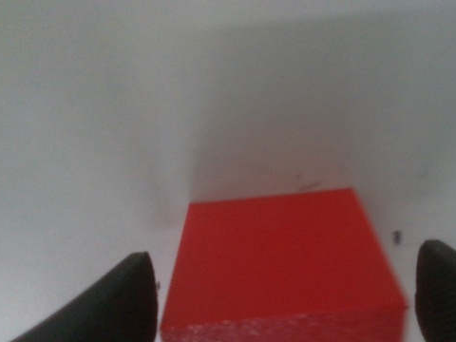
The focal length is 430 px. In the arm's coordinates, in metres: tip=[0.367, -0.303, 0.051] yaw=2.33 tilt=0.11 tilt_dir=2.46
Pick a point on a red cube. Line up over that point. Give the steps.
Red cube: pixel (281, 261)
Going straight down, the gripper lands at: (294, 276)
Gap right in the image ≈ -0.004 m
Gap up in the image ≈ 0.012 m
Image right, in the arm's axes = (cos(yaw), sin(yaw)) = (cos(2.33), sin(2.33)) = (-0.688, 0.725)
Image up, in the arm's axes = (-sin(yaw), cos(yaw)) = (-0.725, -0.688)
Move = gap right × image right + gap up × image up = -0.004 × (-0.688, 0.725) + 0.012 × (-0.725, -0.688) = (-0.006, -0.011) m
Goal = tip + move = (0.367, -0.303) + (-0.006, -0.011) = (0.361, -0.314) m
Length of the move = √((-0.006)² + (-0.011)²) = 0.013 m
Lined up before the move (within 0.02 m)? 0.013 < 0.02, so yes
